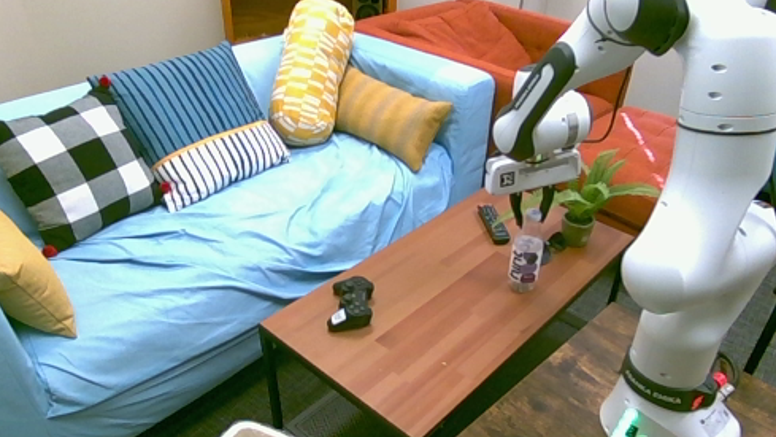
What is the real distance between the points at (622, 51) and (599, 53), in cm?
3.2
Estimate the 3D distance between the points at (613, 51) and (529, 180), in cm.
41.0
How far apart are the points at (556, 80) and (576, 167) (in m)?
0.372
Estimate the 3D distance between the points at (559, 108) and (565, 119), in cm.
2.2
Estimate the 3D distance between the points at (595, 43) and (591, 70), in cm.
4.2
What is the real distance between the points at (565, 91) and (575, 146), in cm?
29.4
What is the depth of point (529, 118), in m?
1.026
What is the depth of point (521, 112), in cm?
103.9
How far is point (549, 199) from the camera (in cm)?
132.4
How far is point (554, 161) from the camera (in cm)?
126.8
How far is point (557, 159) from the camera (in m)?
1.267
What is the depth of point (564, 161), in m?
1.273
